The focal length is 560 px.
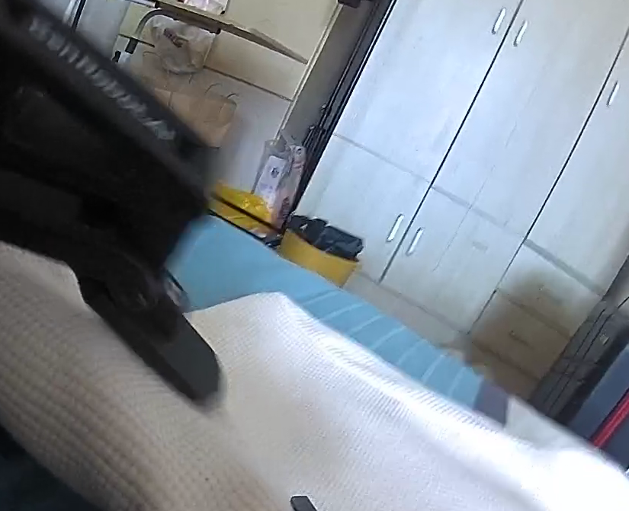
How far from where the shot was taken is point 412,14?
162.1cm

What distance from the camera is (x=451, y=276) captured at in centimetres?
179.9

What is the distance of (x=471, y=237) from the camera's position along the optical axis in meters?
1.762

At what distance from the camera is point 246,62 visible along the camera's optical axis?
186.4 cm

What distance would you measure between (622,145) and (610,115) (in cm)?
10.4

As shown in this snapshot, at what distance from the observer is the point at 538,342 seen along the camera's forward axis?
1815 millimetres

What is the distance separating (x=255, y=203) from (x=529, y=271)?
0.903 metres

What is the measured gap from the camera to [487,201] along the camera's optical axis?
5.679ft

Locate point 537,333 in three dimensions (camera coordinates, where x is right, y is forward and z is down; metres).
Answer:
(0.754, 1.811, 0.230)

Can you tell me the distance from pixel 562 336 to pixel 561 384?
0.685 metres

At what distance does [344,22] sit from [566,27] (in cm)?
70.6

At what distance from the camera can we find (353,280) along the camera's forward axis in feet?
6.026

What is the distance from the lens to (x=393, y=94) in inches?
66.41

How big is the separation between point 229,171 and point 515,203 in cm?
93.0

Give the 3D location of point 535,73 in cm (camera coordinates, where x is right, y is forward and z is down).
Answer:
(68.4, 161.0, -58.6)

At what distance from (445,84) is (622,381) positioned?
1016mm

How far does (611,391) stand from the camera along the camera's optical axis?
1.009m

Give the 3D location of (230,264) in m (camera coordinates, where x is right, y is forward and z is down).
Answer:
(-0.070, 0.476, 0.007)
